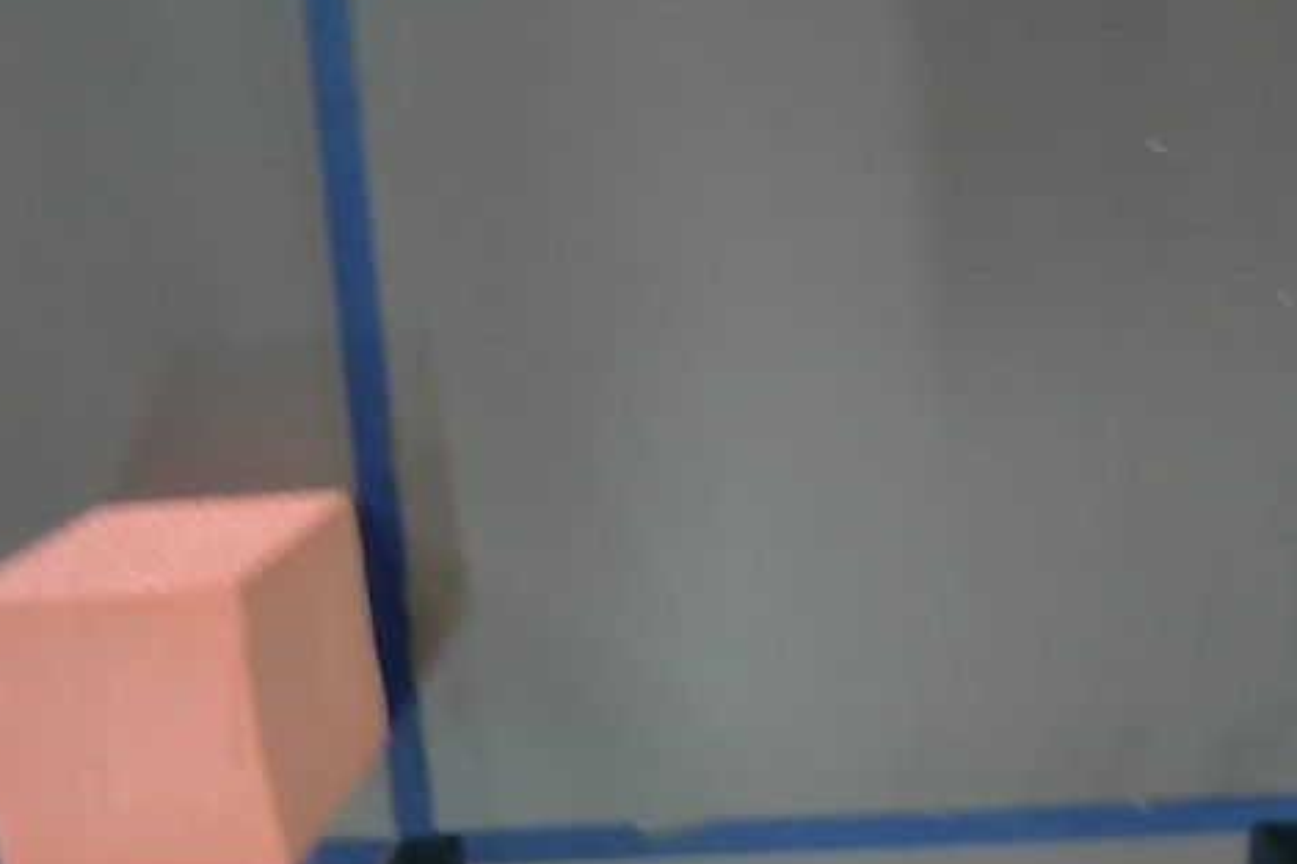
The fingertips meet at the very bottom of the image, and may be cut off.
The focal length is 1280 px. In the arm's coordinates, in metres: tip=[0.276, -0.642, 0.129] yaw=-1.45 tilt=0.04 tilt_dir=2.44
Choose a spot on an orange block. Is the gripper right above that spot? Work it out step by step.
Orange block: pixel (169, 669)
Spot straight below the gripper: (829, 574)
Error right in the picture ≈ -0.124 m
Error up in the picture ≈ 0.000 m
Picture right, in the arm's axes = (cos(yaw), sin(yaw)) = (cos(-1.45), sin(-1.45)) = (0.121, -0.993)
Picture up, in the arm's axes = (-sin(yaw), cos(yaw)) = (0.993, 0.121)
Move = error right × picture right + error up × picture up = -0.124 × (0.121, -0.993) + 0.000 × (0.993, 0.121) = (-0.015, 0.123) m
Goal = tip + move = (0.276, -0.642) + (-0.015, 0.123) = (0.261, -0.519) m
Distance to move = √((-0.015)² + 0.123²) = 0.124 m
Lined up (within 0.02 m)? 0.124 ≥ 0.02, so no
